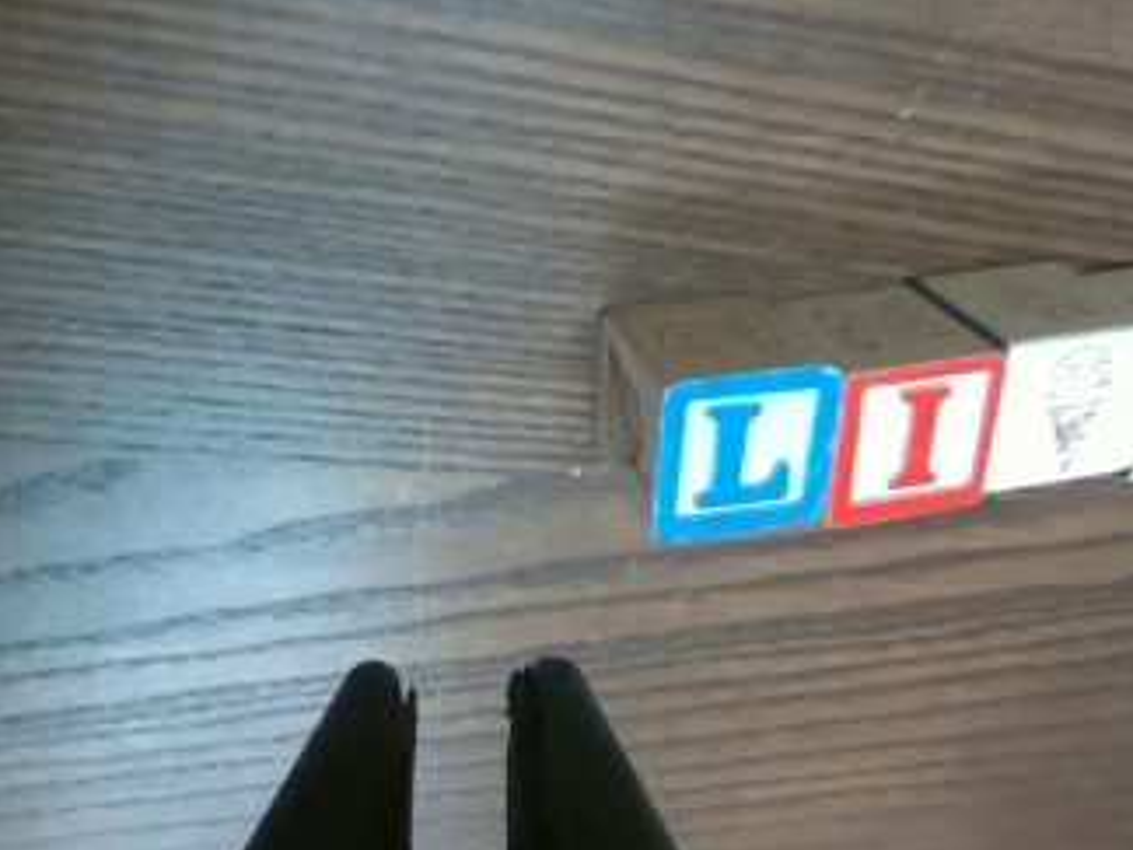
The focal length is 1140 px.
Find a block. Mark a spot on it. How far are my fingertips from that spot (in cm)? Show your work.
Where the fingertips would meet: pixel (433, 722), depth: about 9.5 cm
Block: pixel (1082, 337), depth: about 18.7 cm
Forward = object depth - fingertip depth = 18.7 - 9.5 = 9.2 cm
Right of the fingertips: about 10.7 cm
Down from the fingertips: about -3.1 cm
Straight-line distance = sqrt(forward^2 + right^2 + down^2) = sqrt(9.2^2 + 10.7^2 + (-3.1)^2) = 14.4 cm
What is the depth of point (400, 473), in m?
0.207
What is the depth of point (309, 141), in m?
0.178
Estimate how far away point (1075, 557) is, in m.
0.250
